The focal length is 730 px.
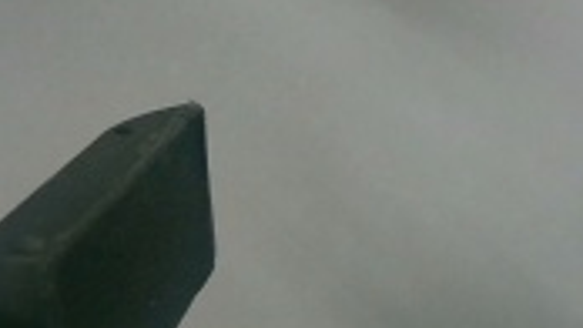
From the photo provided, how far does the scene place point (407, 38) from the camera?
0.544ft

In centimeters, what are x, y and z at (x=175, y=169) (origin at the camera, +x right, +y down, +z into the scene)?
(-1.3, 0.0, 8.9)

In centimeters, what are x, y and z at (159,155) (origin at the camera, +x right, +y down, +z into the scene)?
(-1.4, -0.1, 8.5)

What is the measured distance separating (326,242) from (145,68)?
62 mm

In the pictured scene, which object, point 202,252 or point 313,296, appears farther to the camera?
point 313,296

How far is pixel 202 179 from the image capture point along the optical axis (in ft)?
0.318

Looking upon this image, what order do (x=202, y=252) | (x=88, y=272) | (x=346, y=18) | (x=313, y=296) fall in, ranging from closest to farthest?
(x=88, y=272), (x=202, y=252), (x=313, y=296), (x=346, y=18)

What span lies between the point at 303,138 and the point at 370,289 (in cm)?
3.6

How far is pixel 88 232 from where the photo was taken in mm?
73

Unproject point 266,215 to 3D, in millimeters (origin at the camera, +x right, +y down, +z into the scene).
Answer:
(-4, 10, 155)

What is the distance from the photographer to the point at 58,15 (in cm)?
18.9

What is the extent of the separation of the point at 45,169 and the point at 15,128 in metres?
0.014

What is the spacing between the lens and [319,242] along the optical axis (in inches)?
5.92

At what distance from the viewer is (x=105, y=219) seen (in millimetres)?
75

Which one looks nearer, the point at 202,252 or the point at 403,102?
the point at 202,252

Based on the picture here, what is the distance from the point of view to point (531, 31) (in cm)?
15.9

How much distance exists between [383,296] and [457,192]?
0.026m

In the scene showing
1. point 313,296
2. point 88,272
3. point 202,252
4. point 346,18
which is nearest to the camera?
point 88,272

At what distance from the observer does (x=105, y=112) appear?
174 mm

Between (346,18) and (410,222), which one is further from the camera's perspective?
(346,18)

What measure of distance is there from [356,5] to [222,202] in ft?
0.184

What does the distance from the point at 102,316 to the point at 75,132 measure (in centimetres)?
10.4

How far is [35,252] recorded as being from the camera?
0.069 metres
